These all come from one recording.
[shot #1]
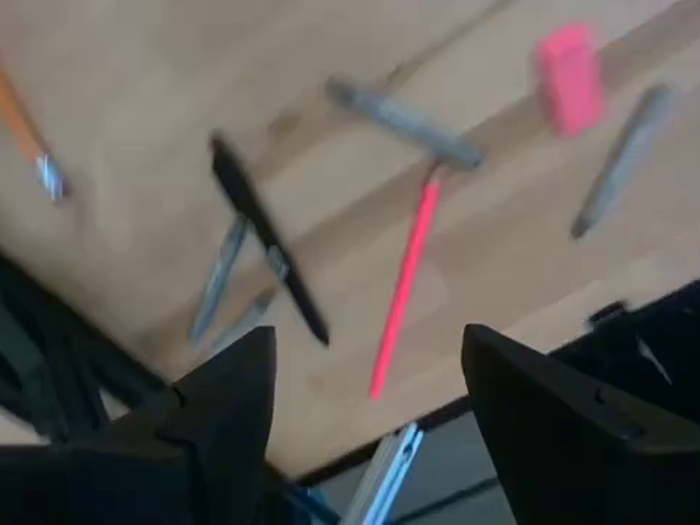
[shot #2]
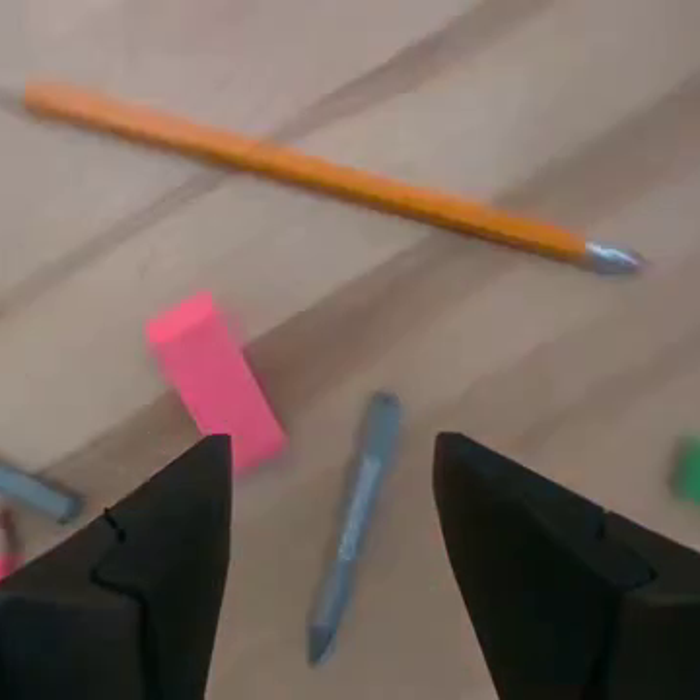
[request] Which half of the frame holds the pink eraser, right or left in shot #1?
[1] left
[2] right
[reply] [2]
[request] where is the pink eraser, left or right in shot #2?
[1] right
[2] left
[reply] [2]
